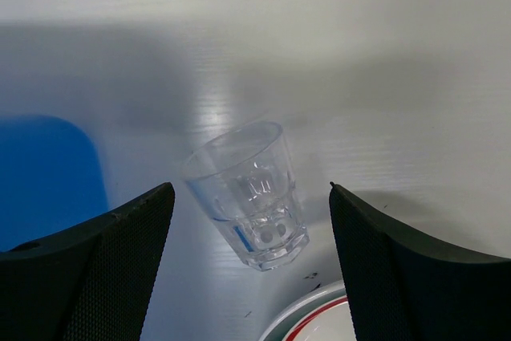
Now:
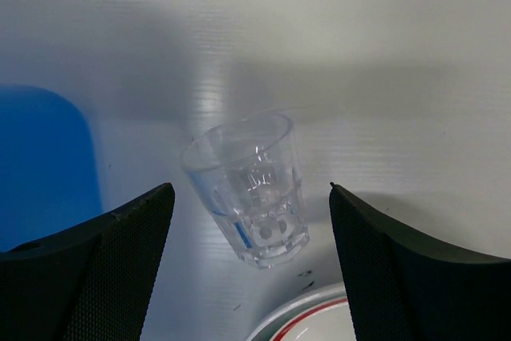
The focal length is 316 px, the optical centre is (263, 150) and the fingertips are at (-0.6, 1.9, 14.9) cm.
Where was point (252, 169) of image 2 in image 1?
[250, 177]
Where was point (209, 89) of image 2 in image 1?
[206, 104]
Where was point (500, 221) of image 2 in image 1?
[500, 212]
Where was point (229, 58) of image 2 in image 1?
[224, 72]
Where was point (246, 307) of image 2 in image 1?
[256, 312]
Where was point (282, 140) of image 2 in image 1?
[271, 145]
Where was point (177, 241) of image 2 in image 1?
[186, 252]
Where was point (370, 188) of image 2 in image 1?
[366, 187]
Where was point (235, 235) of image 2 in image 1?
[238, 241]
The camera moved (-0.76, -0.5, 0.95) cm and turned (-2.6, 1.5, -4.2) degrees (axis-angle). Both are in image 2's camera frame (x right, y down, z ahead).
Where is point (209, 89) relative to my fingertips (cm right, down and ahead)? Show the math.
Match in image 1: (206, 104)
Lens distortion: small
Corrected for the turn = (206, 104) rotated by (2.6, -1.5, 4.2) degrees = (201, 85)
Shift in x = 201 − 209 = -8 px, too small to triangulate
Depth ≈ 19.2 cm
Right of the camera = (x − centre x) × depth ÷ focal length = (209 − 263) × 19.2 ÷ 316 = -3.3 cm
Down from the camera = (y − centre y) × depth ÷ focal length = (89 − 150) × 19.2 ÷ 316 = -3.7 cm
From the fingertips = (right, down, depth) − fingertips = (-3.3, -3.7, 19.2) − (-0.6, 1.9, 14.9) = (-2.7, -5.6, 4.3) cm
Is that point where the fingertips would close? no
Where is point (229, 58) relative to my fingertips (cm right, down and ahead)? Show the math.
Match in image 1: (224, 72)
Lens distortion: small
Corrected for the turn = (224, 72) rotated by (2.6, -1.5, 4.2) degrees = (221, 53)
Shift in x = 221 − 229 = -8 px, too small to triangulate
Depth ≈ 18.7 cm
Right of the camera = (x − centre x) × depth ÷ focal length = (229 − 263) × 18.7 ÷ 316 = -2.0 cm
Down from the camera = (y − centre y) × depth ÷ focal length = (58 − 150) × 18.7 ÷ 316 = -5.4 cm
From the fingertips = (right, down, depth) − fingertips = (-2.0, -5.4, 18.7) − (-0.6, 1.9, 14.9) = (-1.4, -7.3, 3.8) cm
Is that point where the fingertips would close? no
